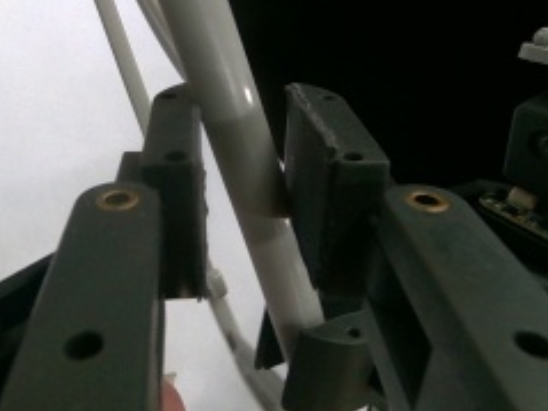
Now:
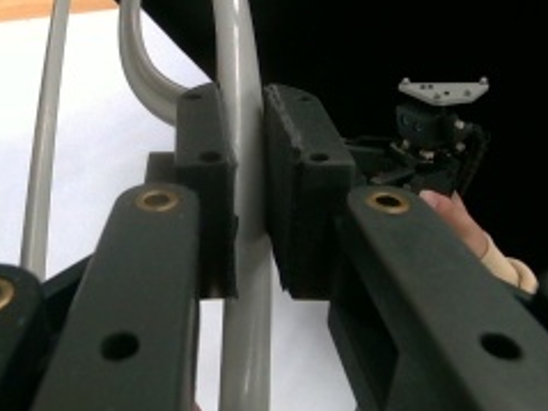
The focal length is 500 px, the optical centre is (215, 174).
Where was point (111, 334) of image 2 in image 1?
on the gripper
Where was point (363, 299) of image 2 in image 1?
on the gripper
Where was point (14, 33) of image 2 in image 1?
out of view
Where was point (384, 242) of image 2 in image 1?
on the gripper
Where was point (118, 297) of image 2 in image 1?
on the gripper
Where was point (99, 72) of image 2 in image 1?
out of view
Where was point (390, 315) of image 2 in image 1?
on the gripper
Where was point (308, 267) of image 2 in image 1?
on the gripper
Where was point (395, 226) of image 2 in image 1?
on the gripper
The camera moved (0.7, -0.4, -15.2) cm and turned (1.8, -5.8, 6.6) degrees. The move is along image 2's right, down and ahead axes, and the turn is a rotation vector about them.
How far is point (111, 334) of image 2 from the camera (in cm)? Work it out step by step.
In image 1: it moves with the camera, so can't triangulate
Depth ≈ 5.3 cm
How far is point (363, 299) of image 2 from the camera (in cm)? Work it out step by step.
In image 1: it moves with the camera, so can't triangulate
Depth ≈ 7.7 cm
